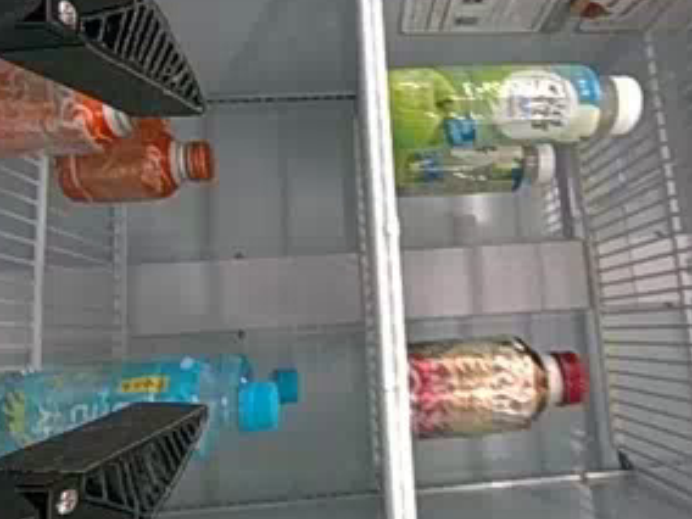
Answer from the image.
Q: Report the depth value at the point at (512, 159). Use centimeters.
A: Around 48.3 cm
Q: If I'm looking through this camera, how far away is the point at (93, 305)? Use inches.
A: Around 24.7 in
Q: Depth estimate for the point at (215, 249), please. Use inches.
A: Around 26.0 in
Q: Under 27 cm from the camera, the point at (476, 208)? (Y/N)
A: N
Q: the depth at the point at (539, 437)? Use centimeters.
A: Around 61.5 cm
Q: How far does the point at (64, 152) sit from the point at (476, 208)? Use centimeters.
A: Around 45.7 cm
